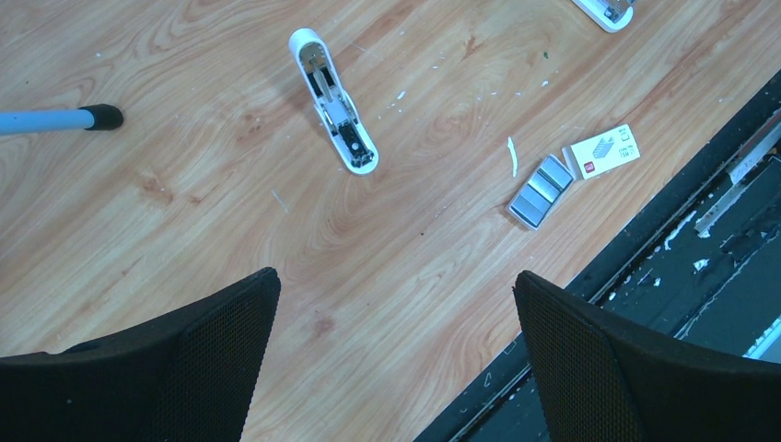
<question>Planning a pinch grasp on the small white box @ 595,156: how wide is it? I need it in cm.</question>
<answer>2.9</answer>
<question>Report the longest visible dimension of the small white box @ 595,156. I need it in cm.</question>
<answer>5.9</answer>
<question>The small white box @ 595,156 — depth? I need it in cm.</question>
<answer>32.4</answer>
